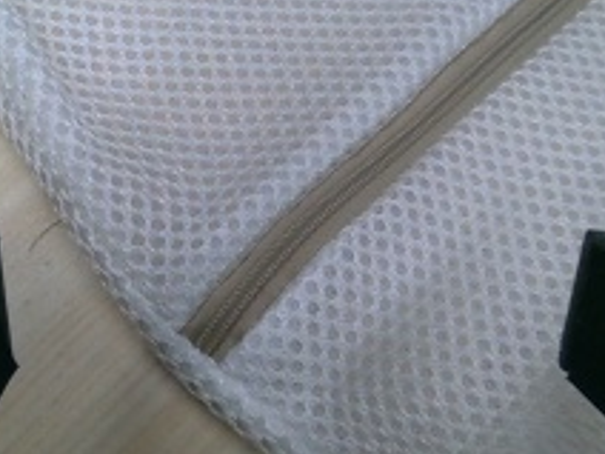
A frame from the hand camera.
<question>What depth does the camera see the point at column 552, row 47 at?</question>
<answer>6.1 inches</answer>
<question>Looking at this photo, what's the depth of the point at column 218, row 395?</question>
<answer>4.8 inches</answer>
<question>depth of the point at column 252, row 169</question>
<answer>5.4 inches</answer>
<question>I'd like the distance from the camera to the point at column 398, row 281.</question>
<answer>5.2 inches</answer>
